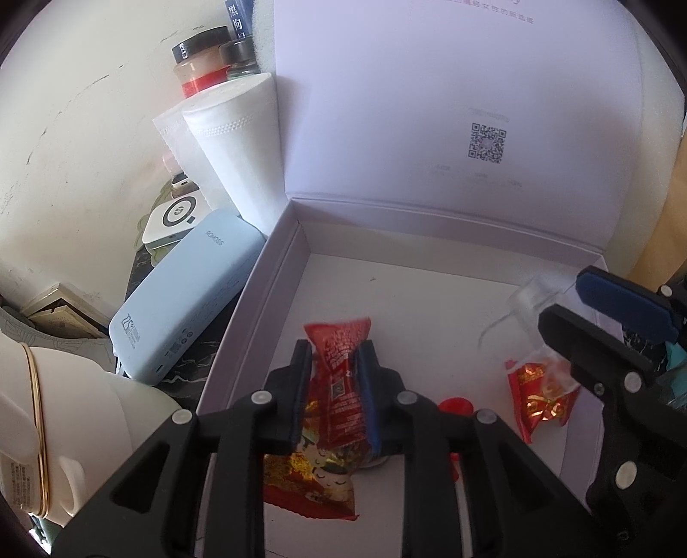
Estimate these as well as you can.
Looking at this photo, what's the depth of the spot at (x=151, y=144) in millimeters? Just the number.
251
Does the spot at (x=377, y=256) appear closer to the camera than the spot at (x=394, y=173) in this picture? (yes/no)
No
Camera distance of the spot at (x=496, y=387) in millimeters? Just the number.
131
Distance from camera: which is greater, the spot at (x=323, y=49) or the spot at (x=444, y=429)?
spot at (x=323, y=49)
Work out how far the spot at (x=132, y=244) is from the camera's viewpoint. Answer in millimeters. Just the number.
372
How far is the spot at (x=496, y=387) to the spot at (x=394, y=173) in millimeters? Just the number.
142
